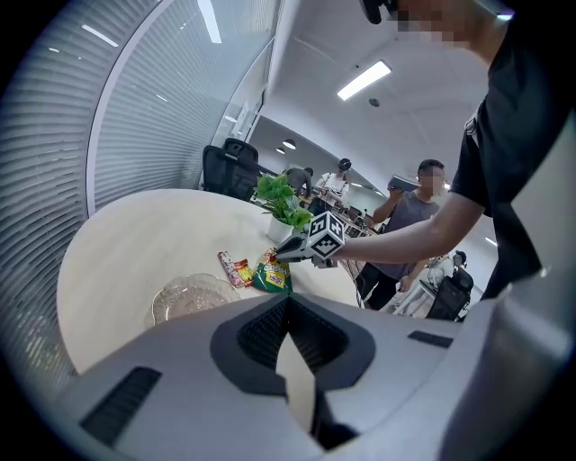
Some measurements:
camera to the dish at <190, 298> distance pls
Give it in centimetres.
about 20.2cm
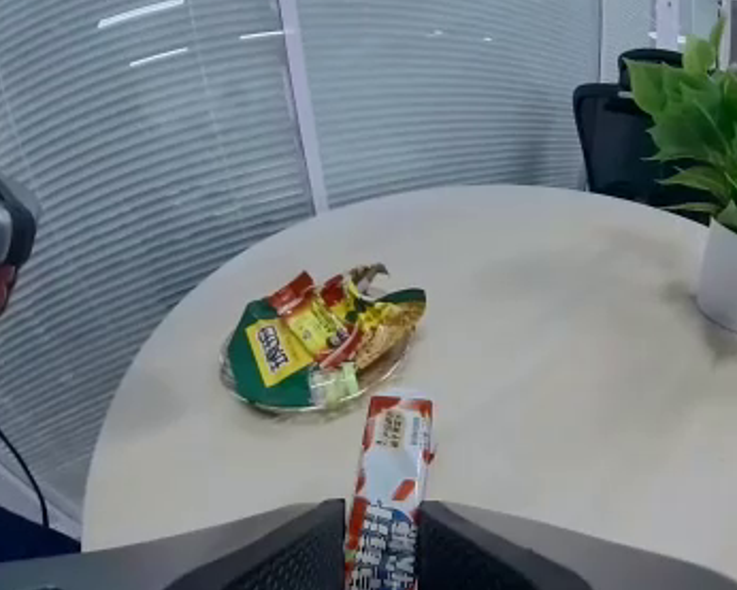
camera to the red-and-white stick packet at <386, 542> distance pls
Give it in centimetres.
about 9.0cm
